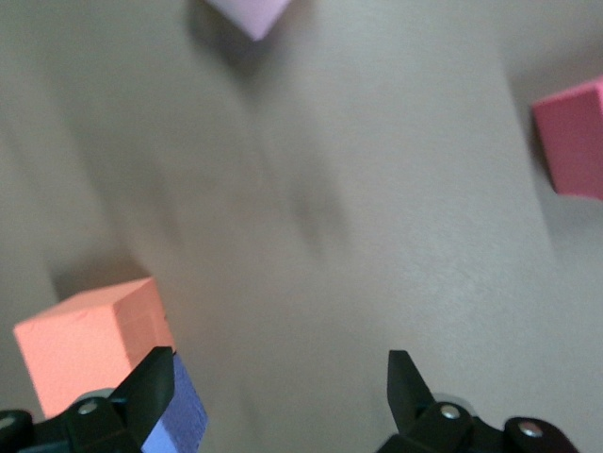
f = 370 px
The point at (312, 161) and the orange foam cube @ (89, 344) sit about 173 millimeters from each other.
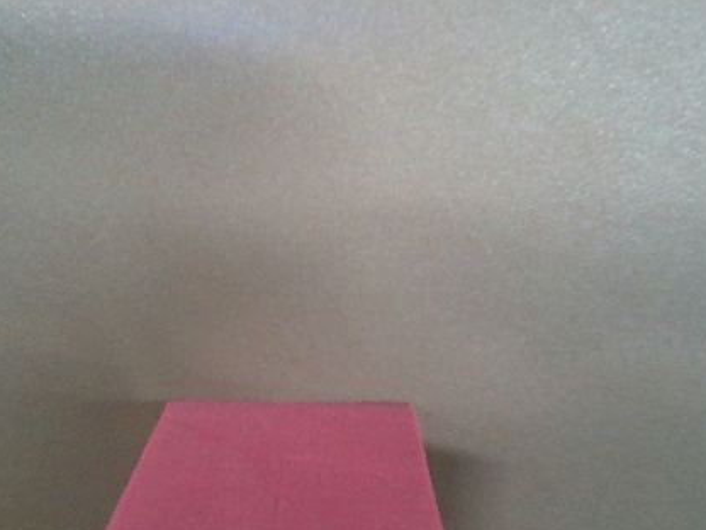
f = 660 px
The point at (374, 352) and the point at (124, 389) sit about 60 millimeters from each other.
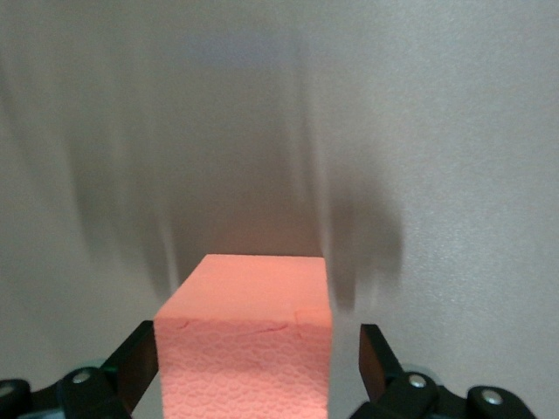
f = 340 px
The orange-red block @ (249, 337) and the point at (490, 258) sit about 112 millimeters from each other.
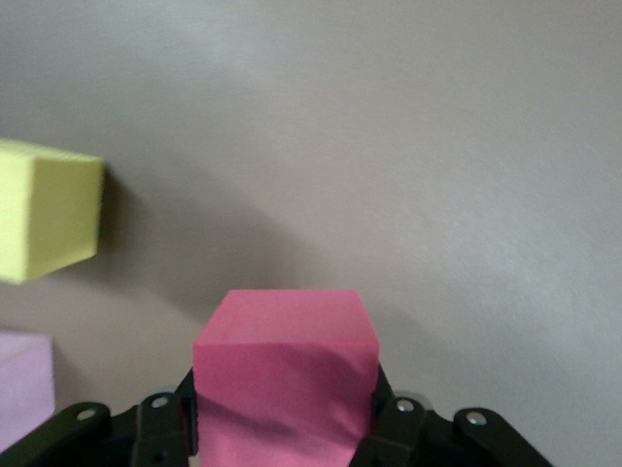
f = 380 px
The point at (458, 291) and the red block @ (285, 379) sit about 160 millimeters from each other.
